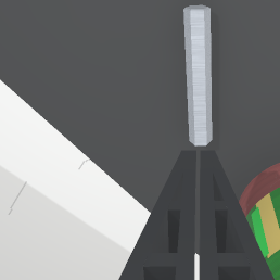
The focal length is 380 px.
Determine whether the spot at pixel column 159, row 73 is located at a distance greater than 0.2 m from the camera. Answer in JSON.
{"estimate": false}
Which of the spot at pixel column 28, row 23 or the spot at pixel column 134, row 183 is the shorter distance from the camera? Answer in JSON.
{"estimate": "spot at pixel column 28, row 23"}
I need the actual distance from the spot at pixel column 134, row 183 to the spot at pixel column 140, row 116, not the on-screen one. (in metres) Answer in JSON.
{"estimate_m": 0.033}
Give me the depth of the spot at pixel column 94, row 34. (in metres) Answer in JSON.
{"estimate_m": 0.138}
Is the spot at pixel column 140, row 116 in excess of 0.11 m from the lens? Answer in JSON.
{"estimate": true}
the depth at the spot at pixel column 141, row 100 (metres)? Answer in JSON.
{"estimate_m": 0.149}
How far is the spot at pixel column 269, row 171 located from the spot at pixel column 28, row 23 (metres)? Answer in JSON.
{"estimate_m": 0.108}
In this picture, how far from the camera is the spot at pixel column 269, row 171 (metres)? Answer in JSON.
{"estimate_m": 0.155}
